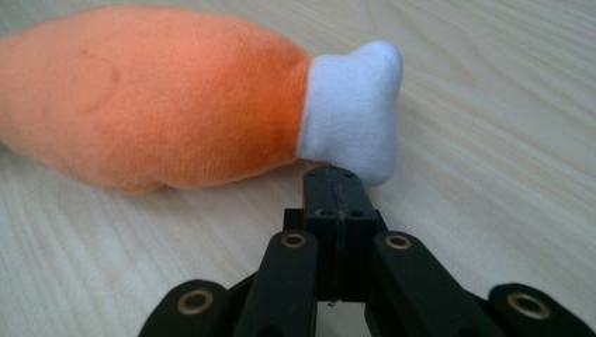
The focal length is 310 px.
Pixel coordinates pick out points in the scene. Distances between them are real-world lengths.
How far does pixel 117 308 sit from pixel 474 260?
12.8 centimetres

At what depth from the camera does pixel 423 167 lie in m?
0.125

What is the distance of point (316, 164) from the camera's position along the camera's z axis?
120 mm

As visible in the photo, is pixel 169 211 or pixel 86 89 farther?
pixel 169 211

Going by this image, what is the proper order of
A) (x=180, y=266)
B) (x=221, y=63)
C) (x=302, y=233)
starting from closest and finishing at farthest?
(x=302, y=233), (x=221, y=63), (x=180, y=266)

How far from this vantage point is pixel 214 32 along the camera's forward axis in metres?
0.095

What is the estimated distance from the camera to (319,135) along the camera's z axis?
9.1 centimetres

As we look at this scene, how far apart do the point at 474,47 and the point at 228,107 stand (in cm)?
13.2

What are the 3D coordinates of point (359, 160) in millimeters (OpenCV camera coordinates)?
(18, -2, 90)

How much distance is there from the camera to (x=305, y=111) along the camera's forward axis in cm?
10.3

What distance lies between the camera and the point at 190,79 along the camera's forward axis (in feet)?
0.301

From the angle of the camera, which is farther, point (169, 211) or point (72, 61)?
point (169, 211)

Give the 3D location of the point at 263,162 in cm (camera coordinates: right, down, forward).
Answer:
(-1.2, -0.2, 10.8)

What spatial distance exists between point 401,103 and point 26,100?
5.63 inches

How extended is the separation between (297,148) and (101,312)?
9.1 centimetres

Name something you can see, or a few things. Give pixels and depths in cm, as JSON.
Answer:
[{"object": "white bone knob", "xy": [356, 106], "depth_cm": 9.3}]

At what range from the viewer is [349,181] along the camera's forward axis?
0.088 m

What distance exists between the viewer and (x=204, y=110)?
0.306 feet
